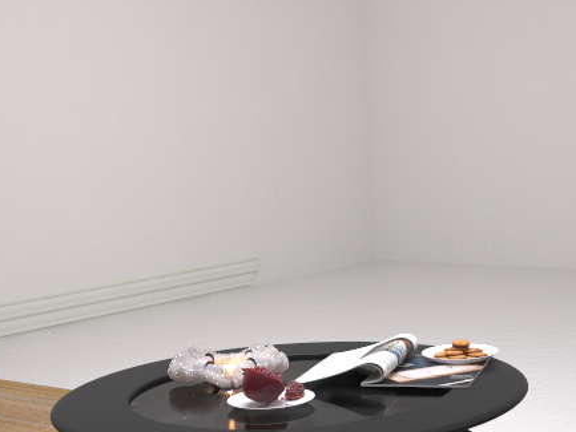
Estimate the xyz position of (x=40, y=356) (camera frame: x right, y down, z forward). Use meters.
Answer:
(-1.07, 0.61, 5.34)

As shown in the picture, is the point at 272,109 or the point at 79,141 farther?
the point at 272,109

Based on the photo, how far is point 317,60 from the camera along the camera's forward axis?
7654mm

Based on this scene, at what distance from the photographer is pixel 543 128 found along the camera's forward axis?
7.25m

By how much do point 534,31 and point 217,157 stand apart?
212 centimetres

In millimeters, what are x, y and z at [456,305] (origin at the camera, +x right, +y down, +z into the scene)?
(876, 463, 6080)

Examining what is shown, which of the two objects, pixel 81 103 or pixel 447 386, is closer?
pixel 447 386

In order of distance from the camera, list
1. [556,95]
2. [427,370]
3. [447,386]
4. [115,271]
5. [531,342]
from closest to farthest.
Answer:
[447,386] → [427,370] → [531,342] → [115,271] → [556,95]

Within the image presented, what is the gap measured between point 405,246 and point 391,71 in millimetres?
1200

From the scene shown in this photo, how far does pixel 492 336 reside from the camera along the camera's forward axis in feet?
16.9

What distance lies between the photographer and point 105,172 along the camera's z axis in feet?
20.8

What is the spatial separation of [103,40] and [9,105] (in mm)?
687

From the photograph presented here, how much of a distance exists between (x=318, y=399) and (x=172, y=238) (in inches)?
175

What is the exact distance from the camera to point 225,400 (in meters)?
2.36

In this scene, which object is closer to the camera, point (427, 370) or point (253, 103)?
point (427, 370)

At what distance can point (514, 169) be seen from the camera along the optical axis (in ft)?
24.3

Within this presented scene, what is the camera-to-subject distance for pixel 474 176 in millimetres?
7610

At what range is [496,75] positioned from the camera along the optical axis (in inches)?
292

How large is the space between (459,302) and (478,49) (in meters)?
2.06

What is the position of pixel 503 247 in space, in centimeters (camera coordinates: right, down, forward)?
(139, 21, 752)

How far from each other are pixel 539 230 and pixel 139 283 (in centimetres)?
254

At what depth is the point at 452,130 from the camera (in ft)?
25.2

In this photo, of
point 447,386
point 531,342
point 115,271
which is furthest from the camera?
point 115,271
